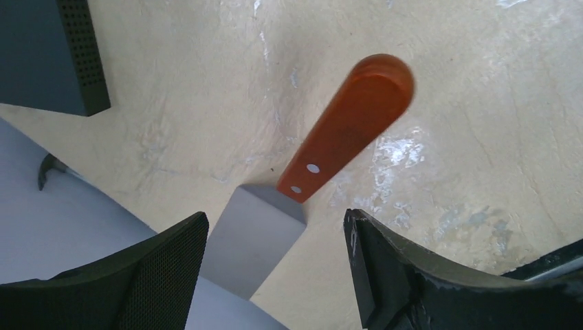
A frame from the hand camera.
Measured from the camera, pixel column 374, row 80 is 10.1 cm away.
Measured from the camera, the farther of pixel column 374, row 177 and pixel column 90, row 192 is pixel column 90, row 192.
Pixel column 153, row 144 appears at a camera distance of 25.2 cm.
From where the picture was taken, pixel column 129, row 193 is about 28.5 cm away.
